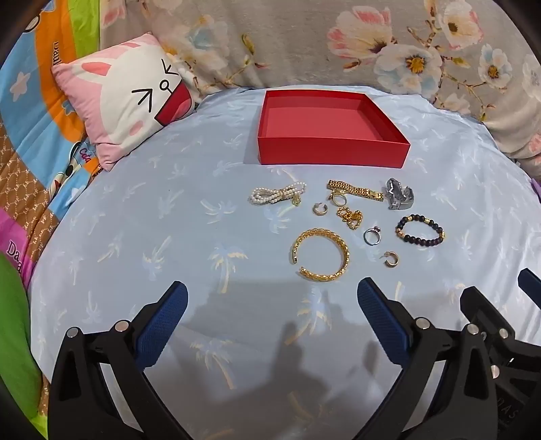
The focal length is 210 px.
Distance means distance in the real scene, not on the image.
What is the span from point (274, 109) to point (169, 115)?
0.946 feet

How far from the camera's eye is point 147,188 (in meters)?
0.303

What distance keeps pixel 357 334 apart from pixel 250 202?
7.69 inches

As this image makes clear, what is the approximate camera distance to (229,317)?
173 mm

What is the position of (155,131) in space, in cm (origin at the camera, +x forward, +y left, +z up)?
(45.3, 30.3, 23.2)

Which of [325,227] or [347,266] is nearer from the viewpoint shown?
[347,266]

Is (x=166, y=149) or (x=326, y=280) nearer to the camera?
(x=326, y=280)

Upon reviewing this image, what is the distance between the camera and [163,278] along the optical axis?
199mm

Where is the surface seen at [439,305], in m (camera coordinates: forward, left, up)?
(0.152, -0.178, -0.090)

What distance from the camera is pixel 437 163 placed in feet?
0.988

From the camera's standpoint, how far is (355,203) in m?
0.251

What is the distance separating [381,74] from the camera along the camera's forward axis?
43.0 centimetres

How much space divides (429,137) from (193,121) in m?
0.574

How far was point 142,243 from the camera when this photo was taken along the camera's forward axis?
9.08 inches

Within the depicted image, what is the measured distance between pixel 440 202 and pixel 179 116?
66.2 cm

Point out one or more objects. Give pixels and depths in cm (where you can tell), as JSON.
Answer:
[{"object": "gold chain", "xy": [350, 217]}, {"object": "colourful quilt", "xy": [30, 152]}, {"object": "floral grey blanket", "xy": [338, 44]}, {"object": "empty red box", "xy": [333, 151], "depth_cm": 28.5}, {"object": "pearl strand", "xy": [277, 194]}, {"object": "gold cuff bangle", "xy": [320, 255]}]

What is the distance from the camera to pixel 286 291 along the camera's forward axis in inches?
7.32

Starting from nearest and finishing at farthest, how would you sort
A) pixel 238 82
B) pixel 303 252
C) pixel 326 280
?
pixel 326 280, pixel 303 252, pixel 238 82
